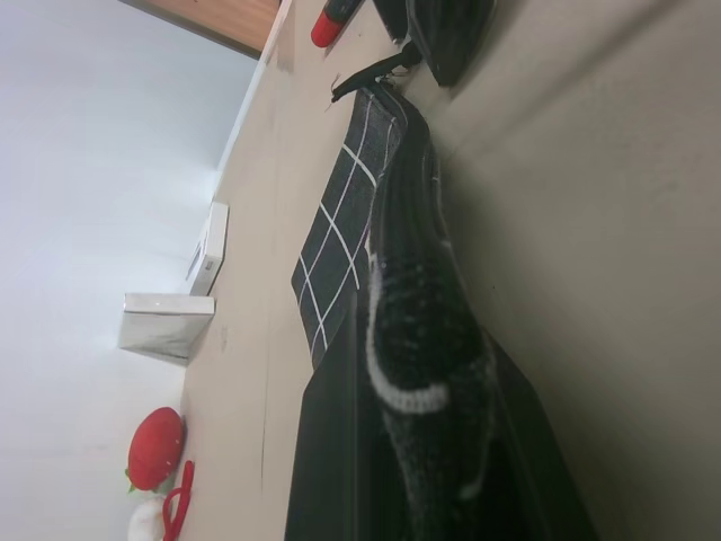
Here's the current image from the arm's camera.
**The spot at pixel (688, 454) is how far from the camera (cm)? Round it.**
roughly 7 centimeters

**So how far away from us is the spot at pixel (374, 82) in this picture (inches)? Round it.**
roughly 7 inches

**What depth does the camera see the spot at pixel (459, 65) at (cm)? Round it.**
roughly 14 centimeters

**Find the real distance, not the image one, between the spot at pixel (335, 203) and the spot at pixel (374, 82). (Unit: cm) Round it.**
roughly 5 centimeters

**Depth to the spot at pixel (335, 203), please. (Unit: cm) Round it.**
roughly 19 centimeters

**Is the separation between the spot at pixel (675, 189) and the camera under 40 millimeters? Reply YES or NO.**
NO

